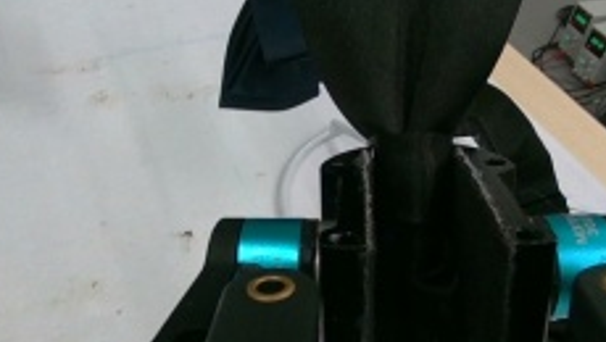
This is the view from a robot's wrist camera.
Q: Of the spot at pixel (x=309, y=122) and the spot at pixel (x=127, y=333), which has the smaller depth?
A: spot at pixel (x=127, y=333)
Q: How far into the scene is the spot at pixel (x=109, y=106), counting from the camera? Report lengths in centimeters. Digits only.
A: 37.3
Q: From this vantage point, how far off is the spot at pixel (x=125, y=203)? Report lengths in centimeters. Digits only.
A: 31.8
